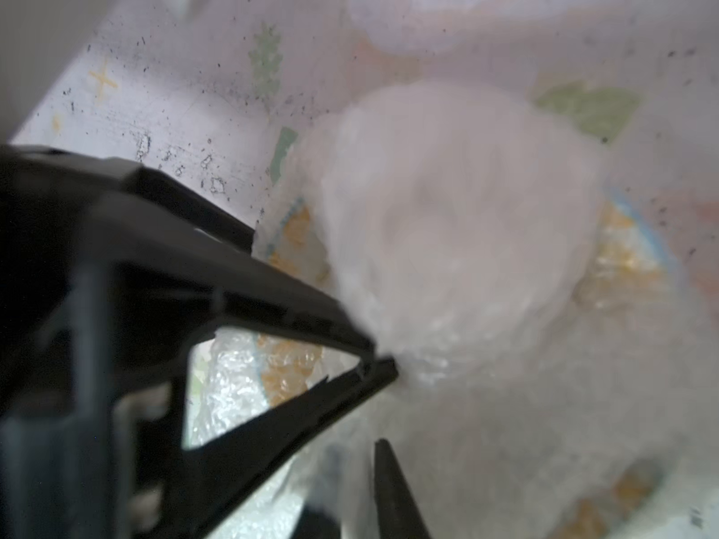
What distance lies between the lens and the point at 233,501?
0.07 metres

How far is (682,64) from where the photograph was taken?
106 millimetres

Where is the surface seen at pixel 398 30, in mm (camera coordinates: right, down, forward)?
(17, -99, 137)

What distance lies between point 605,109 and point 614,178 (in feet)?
0.08

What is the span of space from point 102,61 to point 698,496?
1.231 ft

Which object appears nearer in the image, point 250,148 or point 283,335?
point 283,335

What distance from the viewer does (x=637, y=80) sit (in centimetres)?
11.0

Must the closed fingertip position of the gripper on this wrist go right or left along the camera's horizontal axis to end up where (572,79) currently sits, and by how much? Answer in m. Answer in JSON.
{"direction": "right", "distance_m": 0.080}

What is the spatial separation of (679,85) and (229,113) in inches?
7.77

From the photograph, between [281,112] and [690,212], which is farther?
[281,112]

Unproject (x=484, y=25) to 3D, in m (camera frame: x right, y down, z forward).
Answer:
(0.050, -0.092, 0.125)

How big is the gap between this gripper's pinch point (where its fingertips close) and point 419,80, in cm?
14.0

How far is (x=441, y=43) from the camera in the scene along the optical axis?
13.1 cm

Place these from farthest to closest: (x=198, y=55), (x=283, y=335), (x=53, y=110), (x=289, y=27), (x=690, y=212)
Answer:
(x=53, y=110) → (x=198, y=55) → (x=289, y=27) → (x=690, y=212) → (x=283, y=335)

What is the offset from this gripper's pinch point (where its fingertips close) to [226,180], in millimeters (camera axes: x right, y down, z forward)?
(-78, -102, 84)

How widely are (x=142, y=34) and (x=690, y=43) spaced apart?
27.1cm

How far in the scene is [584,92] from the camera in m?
0.12

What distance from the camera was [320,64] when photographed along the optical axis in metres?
0.15

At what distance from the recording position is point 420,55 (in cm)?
13.5

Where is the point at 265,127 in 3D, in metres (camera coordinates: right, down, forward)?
(-0.051, -0.072, 0.165)

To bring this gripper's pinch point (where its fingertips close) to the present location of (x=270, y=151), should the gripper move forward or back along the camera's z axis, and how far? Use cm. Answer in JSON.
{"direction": "forward", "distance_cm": 7.2}

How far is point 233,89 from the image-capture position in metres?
0.17

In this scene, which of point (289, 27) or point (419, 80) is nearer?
point (419, 80)

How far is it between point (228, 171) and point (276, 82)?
53mm

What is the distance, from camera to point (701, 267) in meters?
0.10

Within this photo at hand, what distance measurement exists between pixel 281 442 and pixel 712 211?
0.16 meters

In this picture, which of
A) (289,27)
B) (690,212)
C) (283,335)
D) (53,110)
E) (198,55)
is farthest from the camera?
(53,110)
